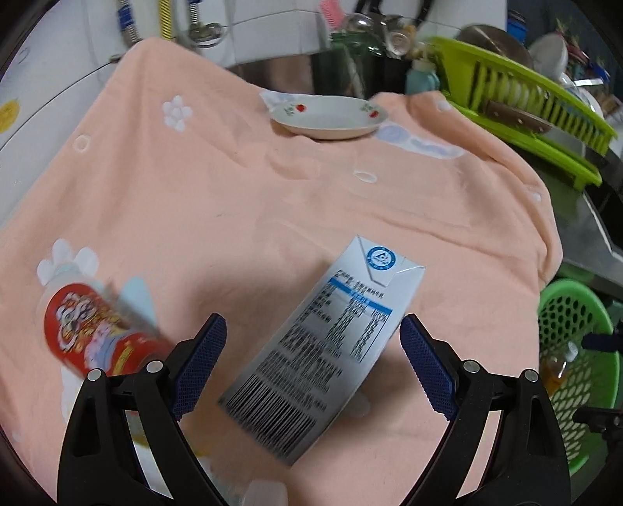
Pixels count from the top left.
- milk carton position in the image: (327, 350)
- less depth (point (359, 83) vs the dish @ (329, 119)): the dish @ (329, 119)
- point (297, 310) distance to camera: 4.0 inches
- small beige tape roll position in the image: small beige tape roll not found
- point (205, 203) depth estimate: 9.6 inches
